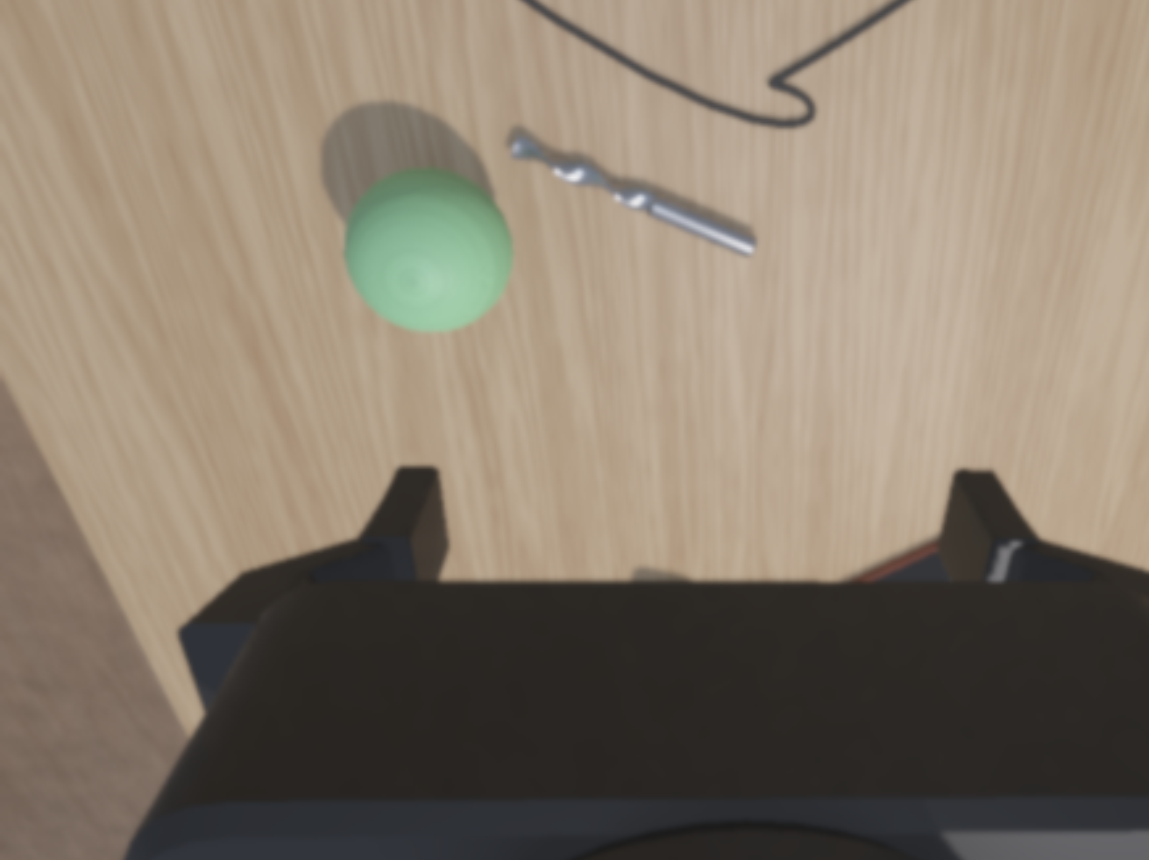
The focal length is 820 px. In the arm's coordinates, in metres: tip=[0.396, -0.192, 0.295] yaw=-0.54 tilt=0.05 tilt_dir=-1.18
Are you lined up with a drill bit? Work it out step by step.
Drill bit: at (642, 198)
Going straight down, the gripper lands at: (655, 183)
Offset right in the image ≈ -0.007 m
Offset up in the image ≈ -0.004 m
Image right, in the arm's axes = (cos(yaw), sin(yaw)) = (cos(-0.54), sin(-0.54)) = (0.858, -0.514)
Image up, in the arm's axes = (-sin(yaw), cos(yaw)) = (0.514, 0.858)
Move = offset right × image right + offset up × image up = -0.007 × (0.858, -0.514) + (-0.004) × (0.514, 0.858) = (-0.008, 0.000) m
Goal = tip + move = (0.396, -0.192) + (-0.008, 0.000) = (0.388, -0.192) m
Distance to move = √((-0.008)² + 0.000²) = 0.008 m
Lined up (within 0.02 m)? 0.008 < 0.02, so yes
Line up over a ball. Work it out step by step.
Ball: at (427, 248)
Going straight down, the gripper lands at: (655, 183)
Offset right in the image ≈ -0.094 m
Offset up in the image ≈ -0.006 m
Image right, in the arm's axes = (cos(yaw), sin(yaw)) = (cos(-0.54), sin(-0.54)) = (0.858, -0.514)
Image up, in the arm's axes = (-sin(yaw), cos(yaw)) = (0.514, 0.858)
Move = offset right × image right + offset up × image up = -0.094 × (0.858, -0.514) + (-0.006) × (0.514, 0.858) = (-0.084, 0.043) m
Goal = tip + move = (0.396, -0.192) + (-0.084, 0.043) = (0.312, -0.149) m
Distance to move = √((-0.084)² + 0.043²) = 0.094 m
Already lined up (within 0.02 m)? 0.094 ≥ 0.02, so no
